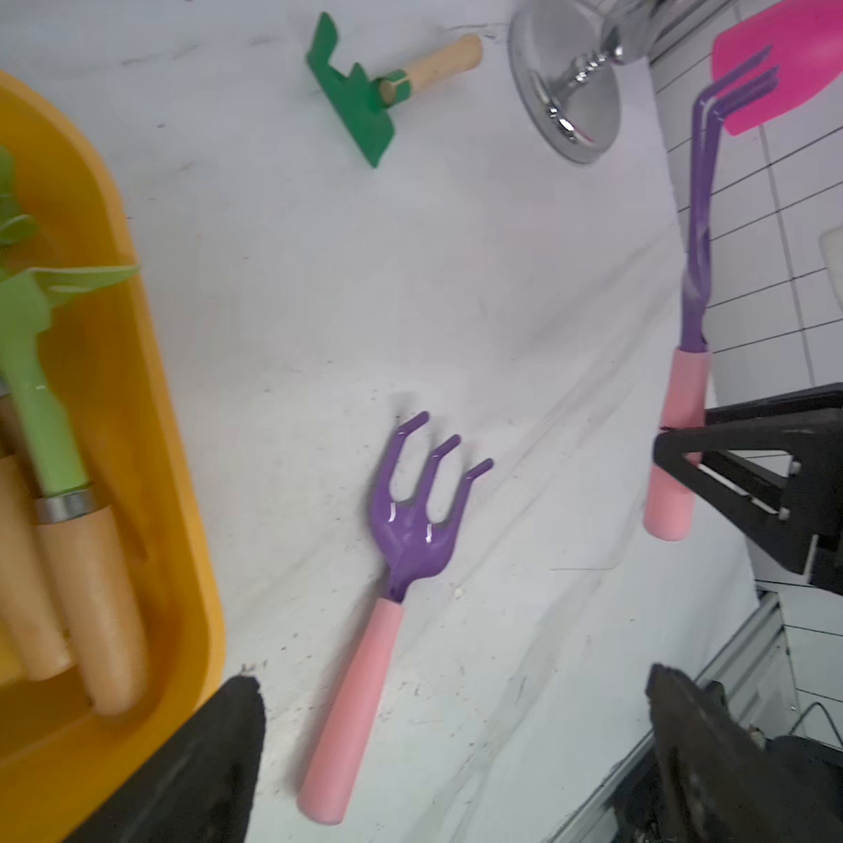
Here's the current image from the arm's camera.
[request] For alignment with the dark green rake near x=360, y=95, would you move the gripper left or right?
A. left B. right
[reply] A
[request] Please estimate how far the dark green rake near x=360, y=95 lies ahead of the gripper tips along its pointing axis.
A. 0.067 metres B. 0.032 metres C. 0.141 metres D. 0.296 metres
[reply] D
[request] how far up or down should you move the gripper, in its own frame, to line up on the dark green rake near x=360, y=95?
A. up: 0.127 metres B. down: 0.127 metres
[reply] A
